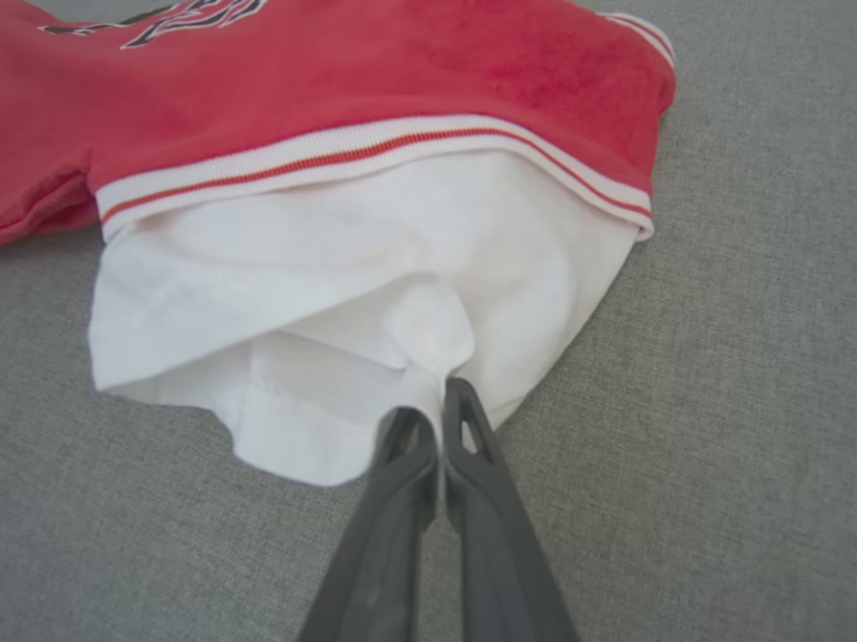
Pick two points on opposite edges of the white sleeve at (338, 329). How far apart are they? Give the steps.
True size ≈ 13.8 cm
Edge pixels: (95, 383), (620, 267)
Size in pixels = √((620 − 95)² + (383 − 267)²) = 538 px
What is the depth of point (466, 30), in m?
0.148
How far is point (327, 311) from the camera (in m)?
0.106
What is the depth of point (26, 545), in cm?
13.5
